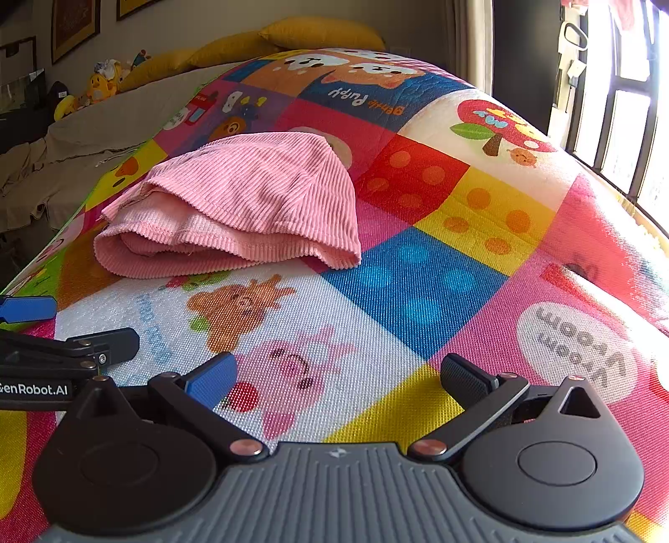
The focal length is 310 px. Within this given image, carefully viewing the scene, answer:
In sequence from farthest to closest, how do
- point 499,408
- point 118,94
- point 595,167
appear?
point 595,167, point 118,94, point 499,408

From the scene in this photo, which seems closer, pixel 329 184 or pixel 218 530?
pixel 218 530

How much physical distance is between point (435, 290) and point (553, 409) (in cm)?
14.1

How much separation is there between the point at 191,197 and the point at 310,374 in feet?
0.516

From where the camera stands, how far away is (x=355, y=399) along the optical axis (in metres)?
0.142

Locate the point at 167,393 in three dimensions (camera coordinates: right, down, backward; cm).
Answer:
(-4.8, 3.2, -7.4)

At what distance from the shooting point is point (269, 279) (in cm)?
21.4

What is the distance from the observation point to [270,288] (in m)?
0.206

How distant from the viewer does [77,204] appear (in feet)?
2.173

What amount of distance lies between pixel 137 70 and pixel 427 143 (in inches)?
62.35

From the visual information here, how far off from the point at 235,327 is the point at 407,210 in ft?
0.621

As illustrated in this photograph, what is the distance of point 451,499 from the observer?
0.042 meters

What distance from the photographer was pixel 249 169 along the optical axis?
25.7 cm

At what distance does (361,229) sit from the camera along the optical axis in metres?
0.264

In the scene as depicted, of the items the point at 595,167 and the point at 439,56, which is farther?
the point at 595,167

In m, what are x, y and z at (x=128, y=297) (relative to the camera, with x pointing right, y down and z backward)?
(-0.158, 0.012, -0.197)

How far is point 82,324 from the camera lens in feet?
0.560

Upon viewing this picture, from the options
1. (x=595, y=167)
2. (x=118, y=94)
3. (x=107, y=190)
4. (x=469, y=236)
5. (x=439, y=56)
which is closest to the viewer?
(x=469, y=236)

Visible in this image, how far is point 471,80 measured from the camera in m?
0.619

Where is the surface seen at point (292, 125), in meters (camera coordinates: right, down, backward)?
(-0.065, -0.222, -0.401)

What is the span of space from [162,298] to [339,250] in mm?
133

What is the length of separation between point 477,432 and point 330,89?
46.6 centimetres

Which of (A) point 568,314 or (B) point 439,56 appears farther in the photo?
(B) point 439,56
